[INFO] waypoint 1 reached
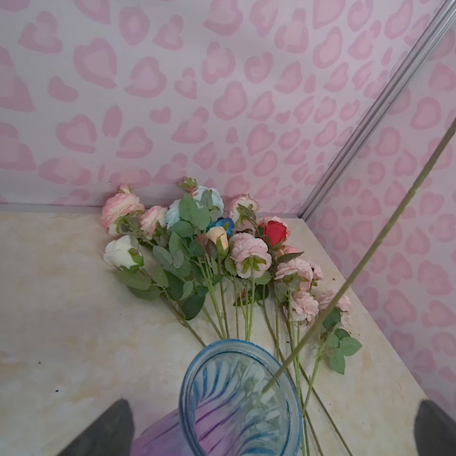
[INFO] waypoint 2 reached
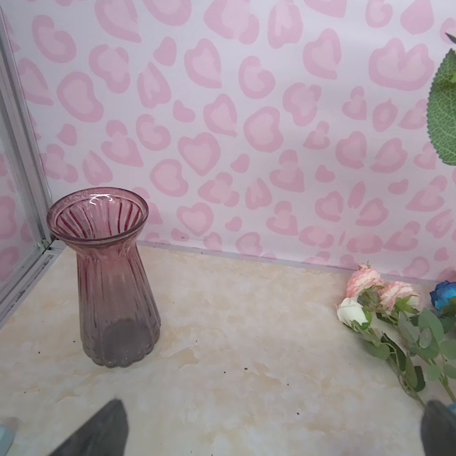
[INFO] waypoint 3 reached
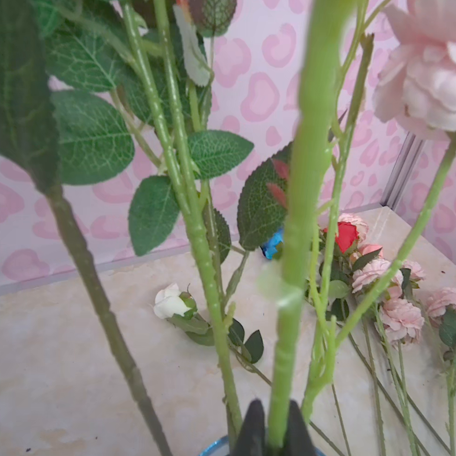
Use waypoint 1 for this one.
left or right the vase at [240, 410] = left
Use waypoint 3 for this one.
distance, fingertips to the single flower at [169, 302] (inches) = 15
